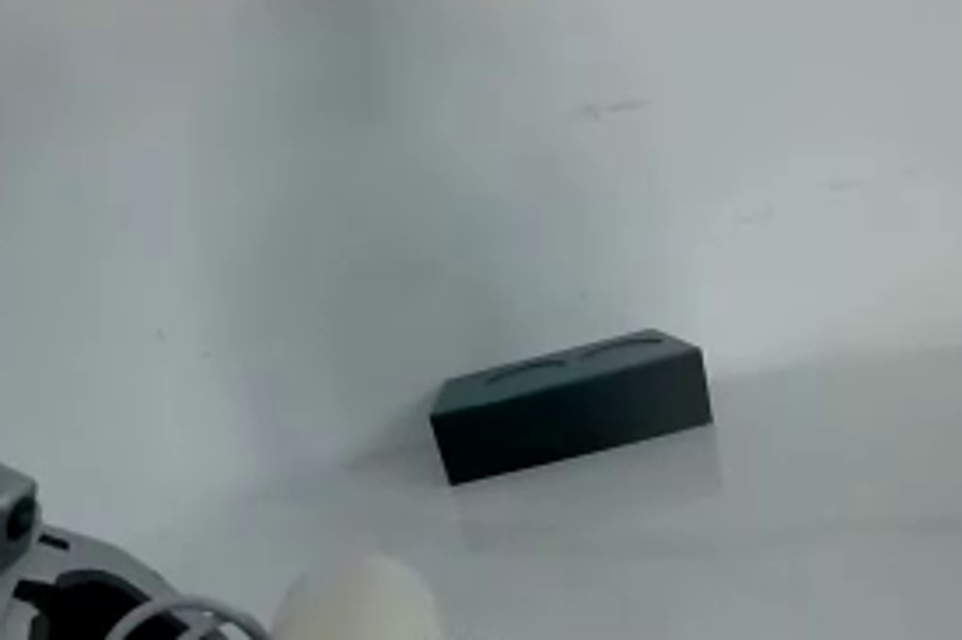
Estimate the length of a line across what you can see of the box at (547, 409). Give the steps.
True size ≈ 24.2 cm
Opposite edges: (433, 438), (705, 371)
Size in the image = √((705 − 433)² + (438 − 371)²) = 280 px
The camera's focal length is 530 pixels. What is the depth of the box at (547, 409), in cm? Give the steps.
Distance = focal length × true size / size in the image = 530 × 24.2 / 280 = 45.8 cm
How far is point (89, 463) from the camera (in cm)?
65.6
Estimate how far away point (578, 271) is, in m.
0.56
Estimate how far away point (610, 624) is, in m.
0.24
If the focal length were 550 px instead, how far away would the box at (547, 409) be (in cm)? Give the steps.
Distance = focal length × true size / size in the image = 550 × 24.2 / 280 = 47.5 cm
